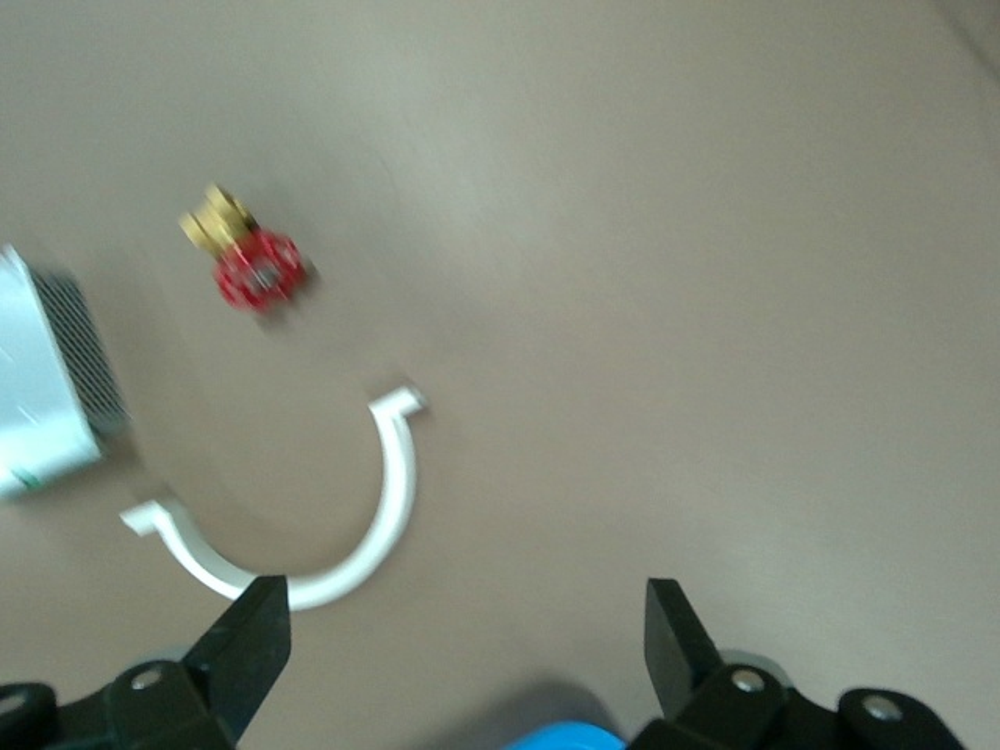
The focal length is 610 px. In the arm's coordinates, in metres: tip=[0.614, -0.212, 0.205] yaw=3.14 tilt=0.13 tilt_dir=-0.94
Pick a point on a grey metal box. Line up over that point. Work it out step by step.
Grey metal box: at (47, 392)
Going straight down, the gripper lands at: (515, 487)
Gap right in the image ≈ -0.278 m
Gap up in the image ≈ 0.064 m
Image right, in the arm's axes = (cos(yaw), sin(yaw)) = (cos(3.14), sin(3.14)) = (-1.000, 0.002)
Image up, in the arm's axes = (-sin(yaw), cos(yaw)) = (-0.002, -1.000)
Move = gap right × image right + gap up × image up = -0.278 × (-1.000, 0.002) + 0.064 × (-0.002, -1.000) = (0.278, -0.065) m
Target = tip + move = (0.614, -0.212) + (0.278, -0.065) = (0.892, -0.277) m
Length of the move = √(0.278² + (-0.065)²) = 0.285 m
Lined up already (within 0.02 m)? 0.285 ≥ 0.02, so no
